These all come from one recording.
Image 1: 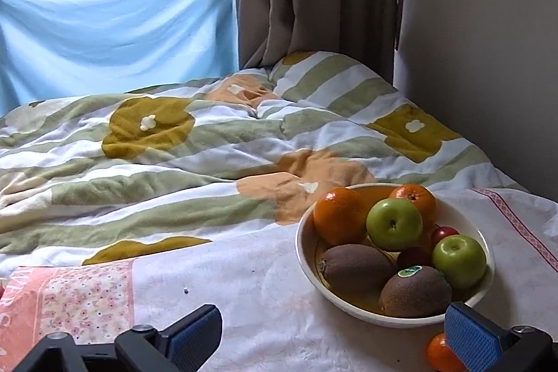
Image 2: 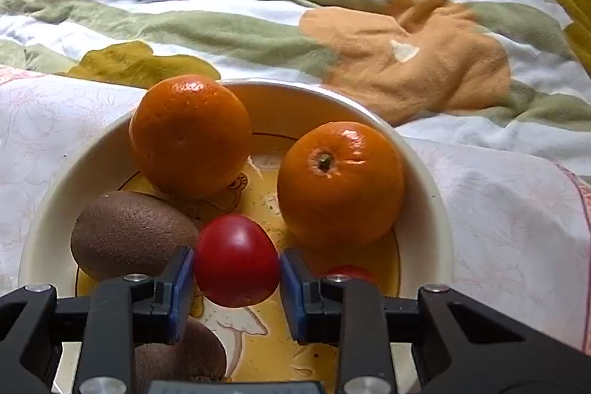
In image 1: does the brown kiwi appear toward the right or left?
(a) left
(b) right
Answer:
(b)
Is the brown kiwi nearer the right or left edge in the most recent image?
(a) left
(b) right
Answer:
(a)
